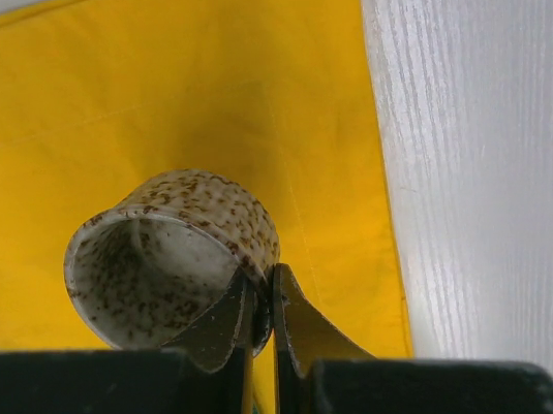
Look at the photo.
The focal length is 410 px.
- Based on this photo, what's the distance between the spot at (224,55) and the spot at (292,0) (metres)? Roughly is fine. Tell me briefly.
- Around 0.03 metres, point to point.
- How far does the spot at (137,117) lie from the point of view of this shot (metres)? Roughly is fine. Tell me briefly.
- 0.17 metres or so.
- If you measured straight from the spot at (125,163) to the spot at (478,354) with a ruler, what would you get (metres)? Roughly is fine. Tell me briefly.
- 0.23 metres
- How far is the spot at (224,55) from me, looking through this camera (metres)? Roughly is fine. Answer in a sentence.
- That's 0.15 metres.
- How far is the spot at (125,163) from where the picture was taken (metres)? Roughly is fine. Tell me briefly.
- 0.18 metres.
- how far is the spot at (289,96) from the spot at (216,177) in real life
(Unit: metres) Roughly is fine. Answer in a sentence.
- I get 0.05 metres.
- Could you estimate how far the spot at (478,354) is from the camera (metres)? Roughly is fine. Answer in a sentence.
- It's about 0.24 metres away.
- What's the z-distance of the spot at (289,96) from the camera (metres)? Roughly is fine. Tell me briefly.
- Roughly 0.16 metres from the viewpoint.
